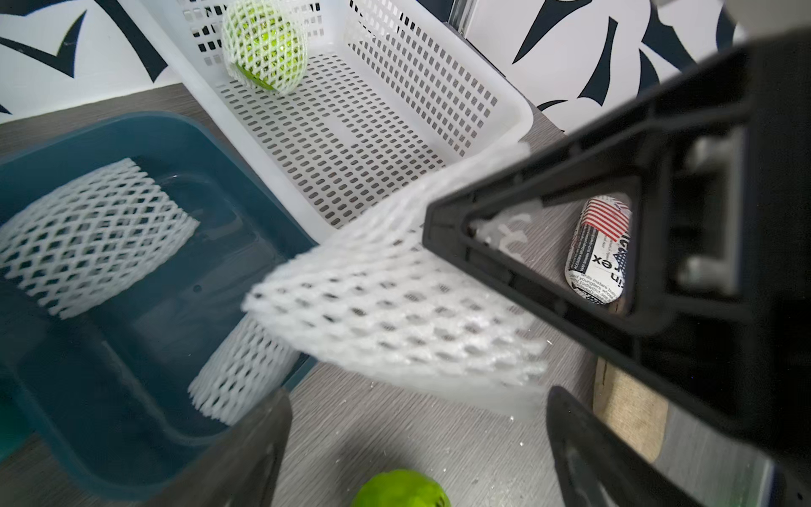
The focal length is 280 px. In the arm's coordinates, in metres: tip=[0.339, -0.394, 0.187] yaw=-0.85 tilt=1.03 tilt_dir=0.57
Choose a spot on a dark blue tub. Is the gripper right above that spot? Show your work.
Dark blue tub: at (176, 315)
Going straight down, the gripper lands at: (364, 417)
Offset right in the picture ≈ -0.158 m
Offset up in the picture ≈ 0.066 m
Picture right, in the arm's axes = (cos(yaw), sin(yaw)) = (cos(-0.85), sin(-0.85)) = (0.660, -0.751)
Picture up, in the arm's axes = (-sin(yaw), cos(yaw)) = (0.751, 0.660)
Move = offset right × picture right + offset up × picture up = -0.158 × (0.660, -0.751) + 0.066 × (0.751, 0.660) = (-0.055, 0.162) m
Goal = tip + move = (0.339, -0.394) + (-0.055, 0.162) = (0.284, -0.232) m
Length of the move = √((-0.055)² + 0.162²) = 0.171 m
Lined up (within 0.02 m)? 0.171 ≥ 0.02, so no
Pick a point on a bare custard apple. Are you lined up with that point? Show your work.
Bare custard apple: at (402, 489)
Going straight down, the gripper lands at: (364, 417)
Offset right in the picture ≈ 0.022 m
Offset up in the picture ≈ -0.038 m
Picture right, in the arm's axes = (cos(yaw), sin(yaw)) = (cos(-0.85), sin(-0.85)) = (0.660, -0.751)
Picture up, in the arm's axes = (-sin(yaw), cos(yaw)) = (0.751, 0.660)
Move = offset right × picture right + offset up × picture up = 0.022 × (0.660, -0.751) + (-0.038) × (0.751, 0.660) = (-0.014, -0.042) m
Goal = tip + move = (0.339, -0.394) + (-0.014, -0.042) = (0.325, -0.436) m
Length of the move = √((-0.014)² + (-0.042)²) = 0.044 m
Lined up (within 0.02 m)? 0.044 ≥ 0.02, so no
